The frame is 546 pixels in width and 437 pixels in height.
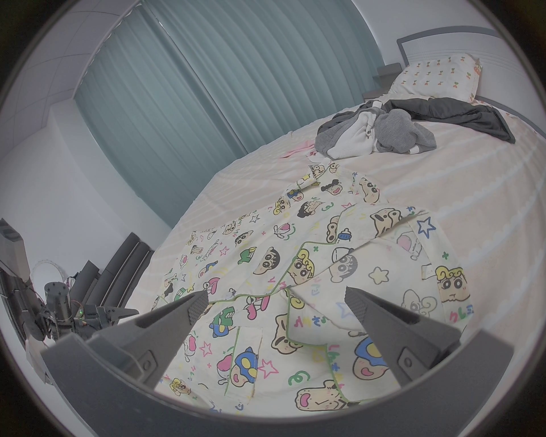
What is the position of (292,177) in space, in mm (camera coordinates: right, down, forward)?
(58, -124, 426)

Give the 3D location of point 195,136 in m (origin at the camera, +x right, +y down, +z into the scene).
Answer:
(-0.800, -0.853, 1.295)

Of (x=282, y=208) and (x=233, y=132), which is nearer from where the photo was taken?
(x=282, y=208)

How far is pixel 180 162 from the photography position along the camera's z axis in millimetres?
1456

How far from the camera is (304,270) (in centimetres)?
19.2

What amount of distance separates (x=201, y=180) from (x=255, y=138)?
0.815 metres

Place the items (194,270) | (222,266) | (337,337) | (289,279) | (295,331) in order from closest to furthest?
(337,337) < (295,331) < (289,279) < (222,266) < (194,270)

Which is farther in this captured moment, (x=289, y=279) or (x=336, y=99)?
(x=336, y=99)

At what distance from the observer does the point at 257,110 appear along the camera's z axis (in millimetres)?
1165

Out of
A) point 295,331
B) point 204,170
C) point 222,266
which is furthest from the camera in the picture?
point 204,170

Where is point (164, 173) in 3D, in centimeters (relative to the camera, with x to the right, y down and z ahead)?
(-133.3, -56.3, 151.5)

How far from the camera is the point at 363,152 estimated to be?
1.041 feet

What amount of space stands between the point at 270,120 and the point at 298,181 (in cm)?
123.6

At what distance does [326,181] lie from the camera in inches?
12.56

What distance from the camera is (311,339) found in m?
0.119

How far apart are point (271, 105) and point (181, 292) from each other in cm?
148.8

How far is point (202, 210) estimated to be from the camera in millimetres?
668

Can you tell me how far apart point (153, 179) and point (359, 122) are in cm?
216.5

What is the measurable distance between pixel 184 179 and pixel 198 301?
6.291 ft

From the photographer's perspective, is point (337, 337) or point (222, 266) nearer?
point (337, 337)

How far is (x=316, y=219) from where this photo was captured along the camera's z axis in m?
0.248

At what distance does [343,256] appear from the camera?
0.177m
